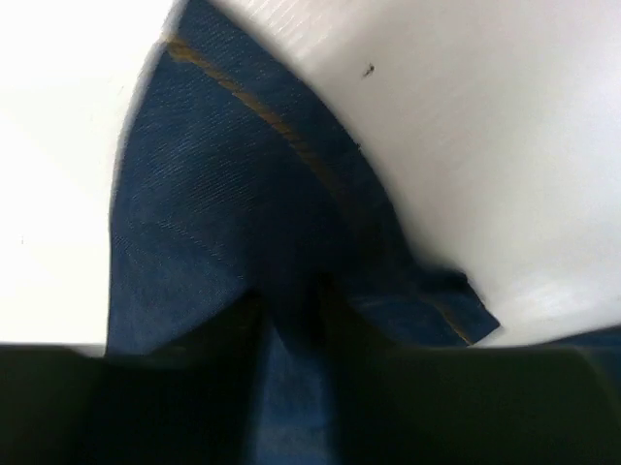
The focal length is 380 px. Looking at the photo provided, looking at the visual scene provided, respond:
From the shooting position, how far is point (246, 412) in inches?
3.28

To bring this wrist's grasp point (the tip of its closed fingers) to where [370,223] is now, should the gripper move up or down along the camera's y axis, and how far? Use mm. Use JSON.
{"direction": "up", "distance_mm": 22}

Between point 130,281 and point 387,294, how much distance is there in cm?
9.9

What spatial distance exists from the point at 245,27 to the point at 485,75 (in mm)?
65

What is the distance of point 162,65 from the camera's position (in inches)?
3.88

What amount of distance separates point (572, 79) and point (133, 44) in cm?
11.8

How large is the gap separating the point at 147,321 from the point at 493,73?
149mm

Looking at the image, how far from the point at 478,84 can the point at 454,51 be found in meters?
0.012

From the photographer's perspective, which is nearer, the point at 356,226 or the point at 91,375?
the point at 91,375

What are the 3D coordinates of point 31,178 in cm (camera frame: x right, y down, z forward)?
(-9.0, -1.9, 12.1)

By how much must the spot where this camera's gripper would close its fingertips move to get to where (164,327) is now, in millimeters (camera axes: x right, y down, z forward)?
(-53, 20, 3)

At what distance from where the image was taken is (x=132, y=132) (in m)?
0.109

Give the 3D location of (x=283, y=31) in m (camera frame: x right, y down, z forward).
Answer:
(-0.007, -0.052, 0.095)

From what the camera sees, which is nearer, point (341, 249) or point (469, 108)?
point (469, 108)

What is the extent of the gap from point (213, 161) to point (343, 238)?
0.164ft

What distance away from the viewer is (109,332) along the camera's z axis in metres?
0.164

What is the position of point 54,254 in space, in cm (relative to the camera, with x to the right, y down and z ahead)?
(-9.6, 0.6, 14.1)

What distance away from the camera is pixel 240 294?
0.142 m

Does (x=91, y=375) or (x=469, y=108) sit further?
(x=469, y=108)

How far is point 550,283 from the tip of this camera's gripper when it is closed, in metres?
0.105

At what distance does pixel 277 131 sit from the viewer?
0.358ft

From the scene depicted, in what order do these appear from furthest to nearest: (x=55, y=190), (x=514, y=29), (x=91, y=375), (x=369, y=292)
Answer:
(x=369, y=292)
(x=55, y=190)
(x=514, y=29)
(x=91, y=375)

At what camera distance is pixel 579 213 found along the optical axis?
133mm

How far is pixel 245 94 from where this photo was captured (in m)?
0.103

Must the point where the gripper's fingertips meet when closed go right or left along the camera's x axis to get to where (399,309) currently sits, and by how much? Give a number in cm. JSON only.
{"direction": "right", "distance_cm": 4.2}

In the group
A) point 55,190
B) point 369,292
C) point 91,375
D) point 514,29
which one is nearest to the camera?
point 91,375

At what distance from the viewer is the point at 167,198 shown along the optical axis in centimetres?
12.0
